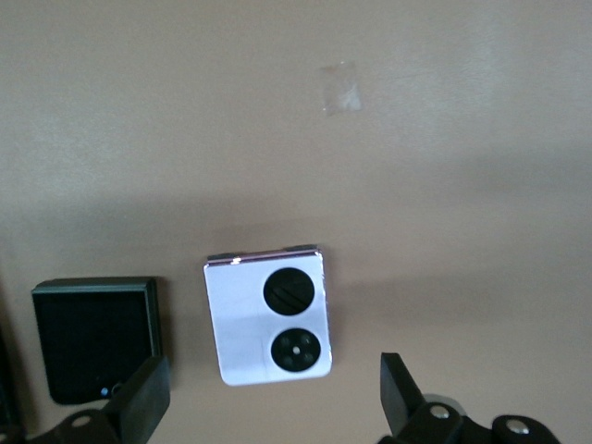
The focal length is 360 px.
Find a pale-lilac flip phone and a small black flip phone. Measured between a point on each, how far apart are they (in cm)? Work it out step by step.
Pale-lilac flip phone: pixel (268, 315), depth ≈ 23.1 cm
Small black flip phone: pixel (93, 339), depth ≈ 23.1 cm
Offset across the image ≈ 11.4 cm
Depth offset = 23.1 - 23.1 = 0.0 cm
Total distance = √(offset across the image² + depth offset²) = √(11.4² + 0.0²) = 11.4 cm
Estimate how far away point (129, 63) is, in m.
0.214
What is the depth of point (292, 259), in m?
0.226
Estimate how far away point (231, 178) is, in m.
0.227
